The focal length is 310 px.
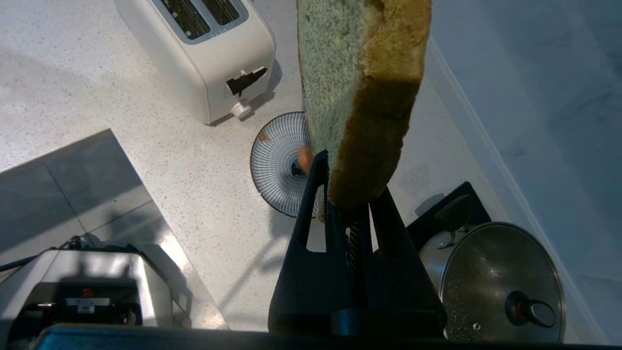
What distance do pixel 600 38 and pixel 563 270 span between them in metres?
0.462

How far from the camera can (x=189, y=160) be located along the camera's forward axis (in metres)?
0.495

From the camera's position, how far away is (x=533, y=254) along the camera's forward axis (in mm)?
522

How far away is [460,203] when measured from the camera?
1.586 feet

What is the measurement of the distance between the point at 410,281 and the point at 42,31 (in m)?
0.615

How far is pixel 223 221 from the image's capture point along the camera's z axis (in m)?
0.495

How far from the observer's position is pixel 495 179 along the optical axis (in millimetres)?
662

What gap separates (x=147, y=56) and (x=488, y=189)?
0.709 m

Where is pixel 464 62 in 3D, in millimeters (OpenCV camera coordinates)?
(310, -229, 628)

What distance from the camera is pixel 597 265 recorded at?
587mm

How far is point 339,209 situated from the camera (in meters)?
0.096

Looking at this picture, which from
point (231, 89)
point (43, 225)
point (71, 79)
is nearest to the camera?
point (231, 89)

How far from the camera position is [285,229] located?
0.507 metres

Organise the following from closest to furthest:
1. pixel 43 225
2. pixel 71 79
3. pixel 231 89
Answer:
1. pixel 231 89
2. pixel 71 79
3. pixel 43 225

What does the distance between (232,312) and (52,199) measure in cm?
102.2

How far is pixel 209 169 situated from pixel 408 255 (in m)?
0.462

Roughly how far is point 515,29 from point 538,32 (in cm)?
3.7

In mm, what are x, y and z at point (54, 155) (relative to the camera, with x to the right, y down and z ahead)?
(-363, -28, 435)

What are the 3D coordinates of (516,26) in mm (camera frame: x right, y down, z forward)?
(344, -250, 518)

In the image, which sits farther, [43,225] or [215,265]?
[43,225]

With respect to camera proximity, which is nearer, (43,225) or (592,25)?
(592,25)

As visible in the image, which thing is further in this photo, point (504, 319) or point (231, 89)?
point (504, 319)

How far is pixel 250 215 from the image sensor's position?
50.9cm
